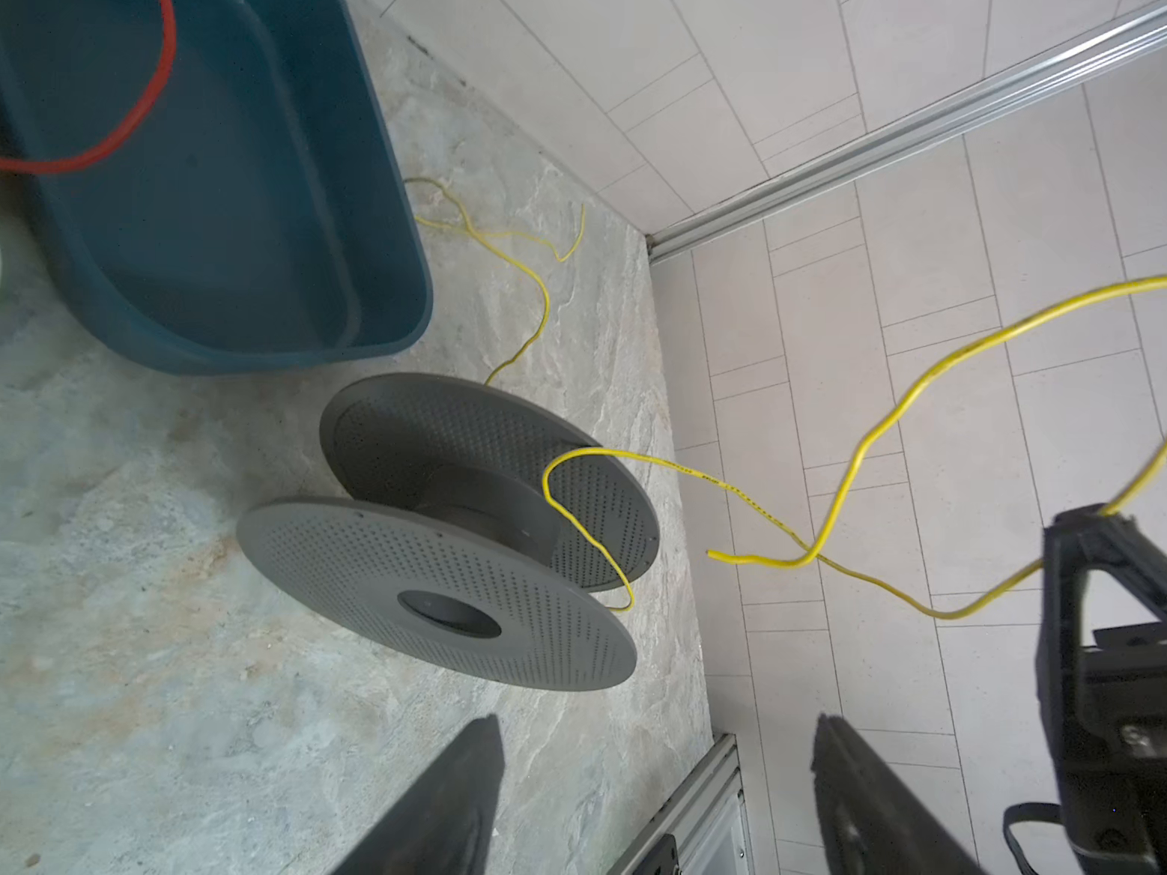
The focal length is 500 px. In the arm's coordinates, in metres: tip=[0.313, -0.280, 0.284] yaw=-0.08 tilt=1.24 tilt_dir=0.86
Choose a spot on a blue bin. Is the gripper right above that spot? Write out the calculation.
Blue bin: at (235, 252)
Spot straight below the gripper: (112, 716)
Error right in the picture ≈ -0.019 m (measured in the arm's xy plane; from this camera angle, the point appears right of the landing spot)
Error up in the picture ≈ 0.227 m
Picture right, in the arm's axes = (cos(yaw), sin(yaw)) = (cos(-0.08), sin(-0.08)) = (0.997, -0.080)
Picture up, in the arm's axes = (-sin(yaw), cos(yaw)) = (0.080, 0.997)
Move = error right · picture right + error up · picture up = -0.019 · (0.997, -0.080) + 0.227 · (0.080, 0.997) = (-0.001, 0.228) m
New position = tip + move = (0.313, -0.280) + (-0.001, 0.228) = (0.312, -0.052) m
Length of the move = √((-0.001)² + 0.228²) = 0.228 m
Lined up (within 0.02 m)? 0.228 ≥ 0.02, so no
